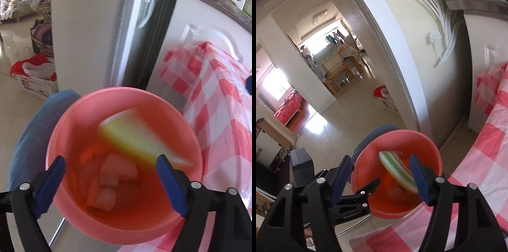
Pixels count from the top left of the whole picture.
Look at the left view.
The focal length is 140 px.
depth reading for the yellow-green sponge @ (x=129, y=143):
16.5 cm
distance the pink basin @ (x=125, y=97) to the red-and-white checked cloth @ (x=225, y=106):
16.9 cm
sensor-to-red-and-white checked cloth @ (x=225, y=106) distance:
17.9 cm
d_depth(pixel (x=41, y=52), the blue cover @ (x=31, y=138)):
69.9 cm
